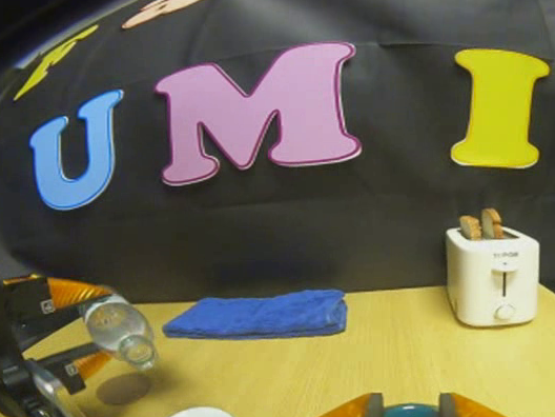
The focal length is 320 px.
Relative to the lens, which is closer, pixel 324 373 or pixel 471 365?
pixel 471 365

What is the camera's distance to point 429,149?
456mm

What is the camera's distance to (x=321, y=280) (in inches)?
22.77

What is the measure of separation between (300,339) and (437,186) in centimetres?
34.7

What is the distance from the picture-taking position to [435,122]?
44.0 cm

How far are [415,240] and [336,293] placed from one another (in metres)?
0.178

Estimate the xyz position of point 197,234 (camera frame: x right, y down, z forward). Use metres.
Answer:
(-0.167, 0.046, 0.626)

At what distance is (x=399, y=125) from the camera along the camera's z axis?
0.460 m

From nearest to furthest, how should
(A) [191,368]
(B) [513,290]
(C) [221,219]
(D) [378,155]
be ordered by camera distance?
(B) [513,290] < (A) [191,368] < (D) [378,155] < (C) [221,219]

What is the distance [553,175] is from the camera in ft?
1.270

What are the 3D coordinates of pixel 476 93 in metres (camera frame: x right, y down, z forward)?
(0.274, -0.233, 0.401)

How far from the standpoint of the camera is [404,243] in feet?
1.691

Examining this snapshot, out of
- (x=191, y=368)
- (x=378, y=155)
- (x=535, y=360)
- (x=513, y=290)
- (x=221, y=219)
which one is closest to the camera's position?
(x=535, y=360)

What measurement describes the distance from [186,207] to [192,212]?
0.061 ft

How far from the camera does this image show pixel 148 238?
0.673m

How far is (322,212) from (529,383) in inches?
16.78

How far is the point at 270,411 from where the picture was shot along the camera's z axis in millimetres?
268

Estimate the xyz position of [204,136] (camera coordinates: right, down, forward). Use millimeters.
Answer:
(-148, -156, 550)

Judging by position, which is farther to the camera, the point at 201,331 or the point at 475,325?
the point at 201,331

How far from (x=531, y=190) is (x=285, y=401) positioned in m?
0.524

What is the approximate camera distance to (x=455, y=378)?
0.799 feet

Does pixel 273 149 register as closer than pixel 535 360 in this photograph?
No

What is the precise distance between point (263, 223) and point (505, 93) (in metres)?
0.481
